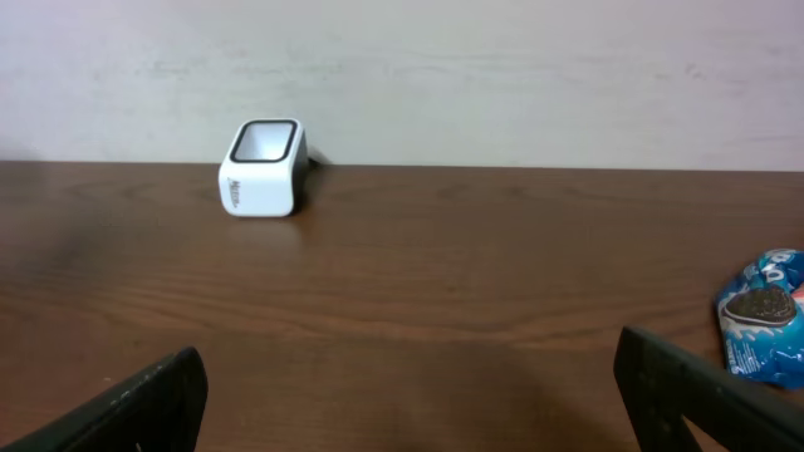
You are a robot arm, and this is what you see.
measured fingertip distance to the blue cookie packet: 33.6 cm
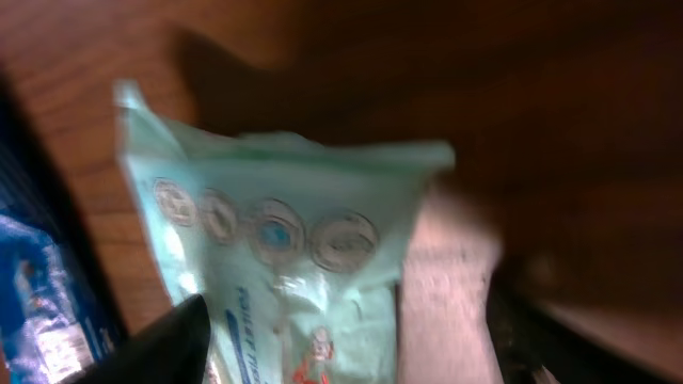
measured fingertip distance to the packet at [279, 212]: 4.0 cm
